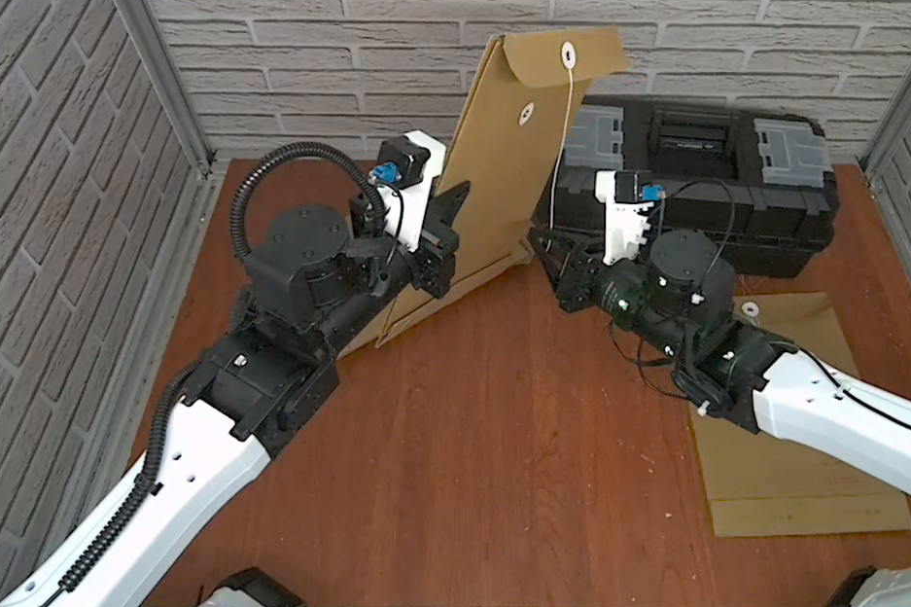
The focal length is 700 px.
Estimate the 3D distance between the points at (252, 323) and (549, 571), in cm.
49.6
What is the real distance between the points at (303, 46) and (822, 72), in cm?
83.1
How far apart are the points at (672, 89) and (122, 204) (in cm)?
87.0
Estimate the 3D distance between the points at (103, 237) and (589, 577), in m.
0.779
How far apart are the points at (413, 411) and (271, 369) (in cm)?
46.7
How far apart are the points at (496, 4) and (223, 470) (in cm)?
78.8
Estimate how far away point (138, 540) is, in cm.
42.5
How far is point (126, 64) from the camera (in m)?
1.037
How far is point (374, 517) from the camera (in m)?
0.853
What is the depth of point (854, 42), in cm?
109.8
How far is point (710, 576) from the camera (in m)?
0.813
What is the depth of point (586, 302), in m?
0.704
